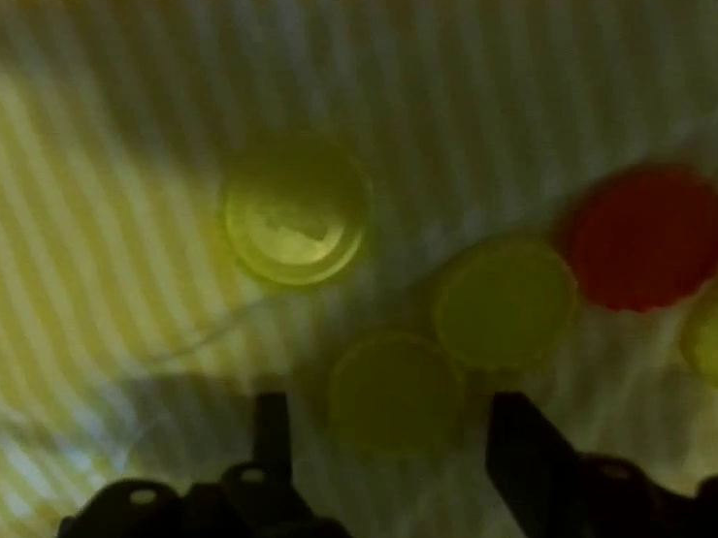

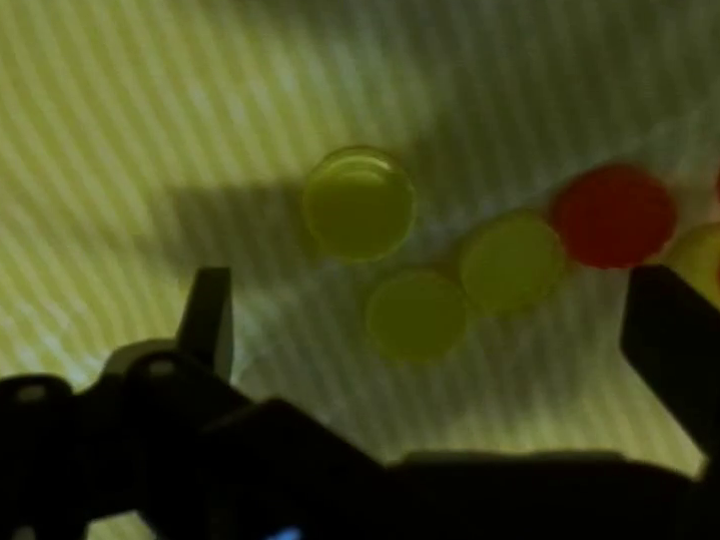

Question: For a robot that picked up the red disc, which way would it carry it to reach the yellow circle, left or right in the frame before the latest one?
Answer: left

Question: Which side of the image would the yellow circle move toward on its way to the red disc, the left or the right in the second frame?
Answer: right

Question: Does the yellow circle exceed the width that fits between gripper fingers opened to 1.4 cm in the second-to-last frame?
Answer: yes

